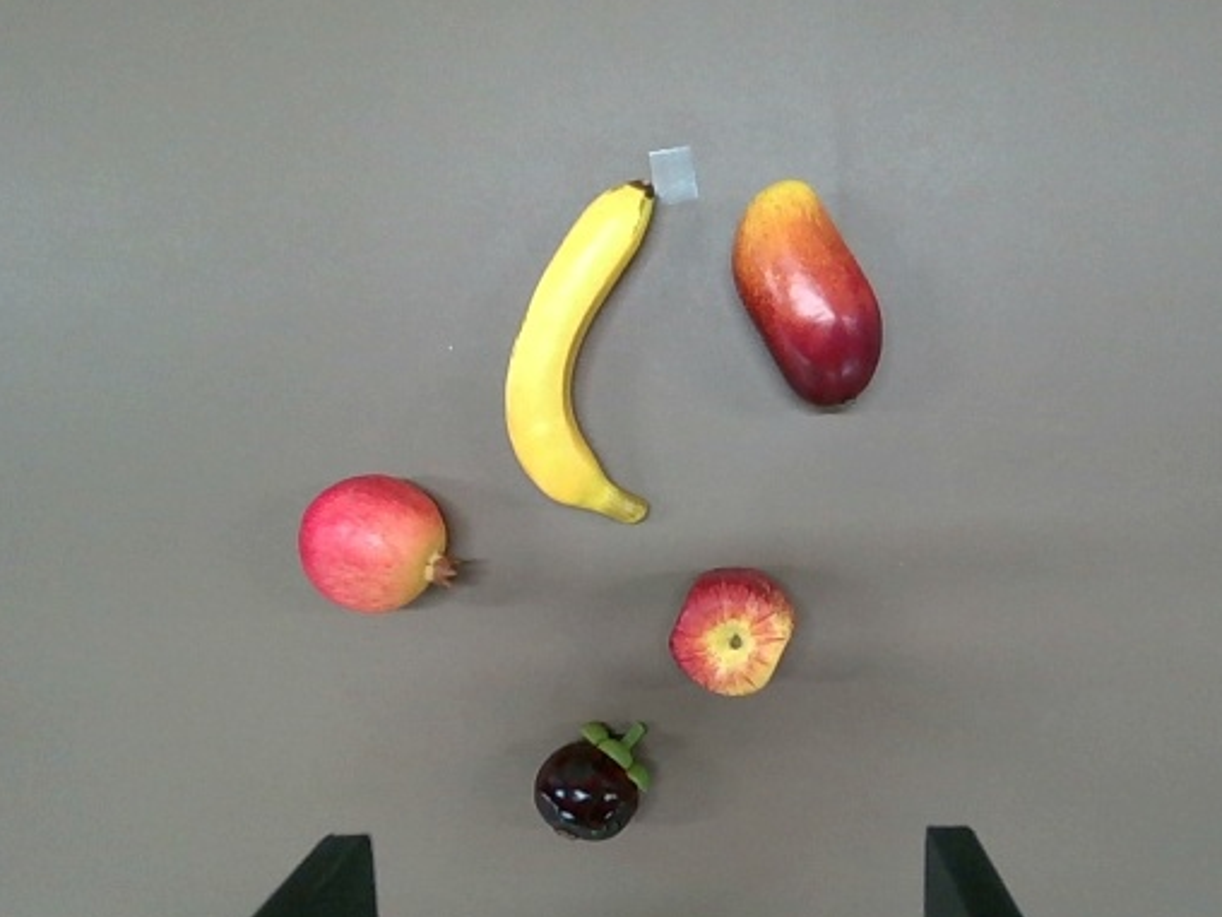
Q1. Measured side to side, is the fruit group at (799, 282) larger than 4.6 cm? Reply YES or NO.
A1. YES

Q2. Quick one: is the pinkish-red round fruit at (374, 542) under 6 cm wide? Reply YES or NO.
A2. NO

Q3. What's the real length of the fruit group at (799, 282), longest dimension in cm? Round it. Leave out the unit.
A3. 12

Q4. dist the yellow banana at (597, 249) to the fruit group at (799, 282) in cm? Round it. Leave out the unit.
A4. 11

